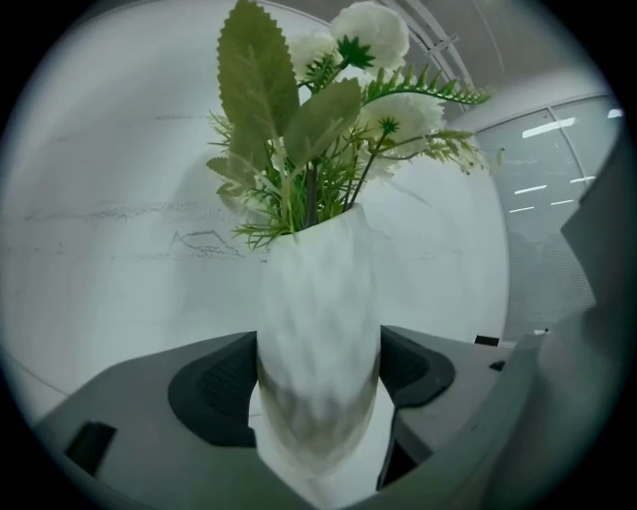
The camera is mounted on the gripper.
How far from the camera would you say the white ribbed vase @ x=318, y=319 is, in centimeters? 6.2 centimeters.
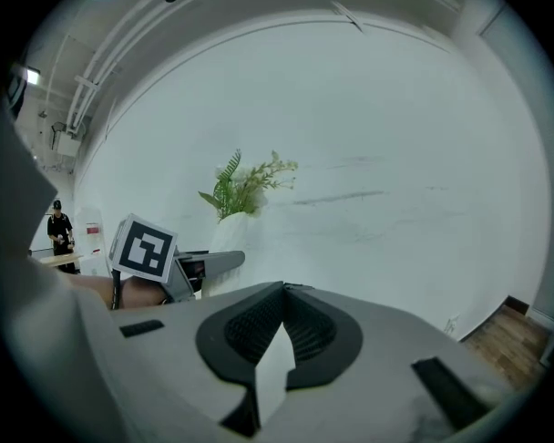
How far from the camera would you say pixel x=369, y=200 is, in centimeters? 38.9 centimeters.
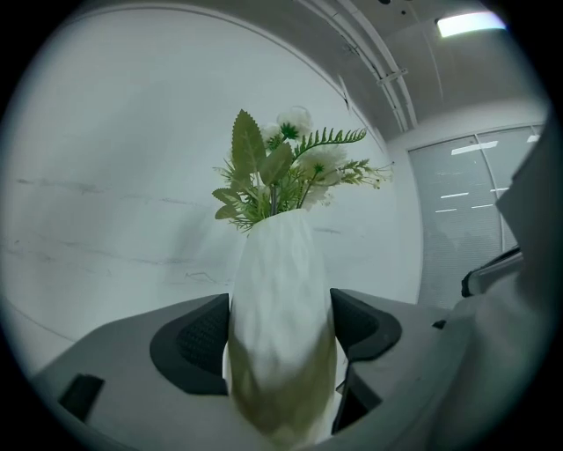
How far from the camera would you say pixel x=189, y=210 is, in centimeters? 22.5 centimeters.
